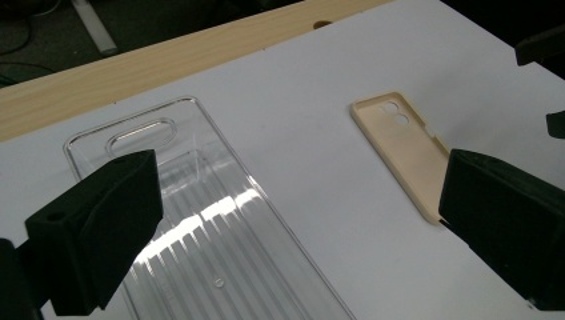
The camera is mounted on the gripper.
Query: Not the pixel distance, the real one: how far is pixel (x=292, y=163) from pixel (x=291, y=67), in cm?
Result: Estimated: 15 centimeters.
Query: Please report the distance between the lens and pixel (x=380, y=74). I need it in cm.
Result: I'd say 40 centimeters.
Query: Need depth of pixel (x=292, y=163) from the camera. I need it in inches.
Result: Close to 12 inches.
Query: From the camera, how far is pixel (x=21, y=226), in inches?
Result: It's about 9 inches away.
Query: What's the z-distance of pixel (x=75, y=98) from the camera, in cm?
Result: The camera is 33 centimeters from pixel (x=75, y=98).
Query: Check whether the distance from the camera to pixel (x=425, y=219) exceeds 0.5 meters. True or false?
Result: False.
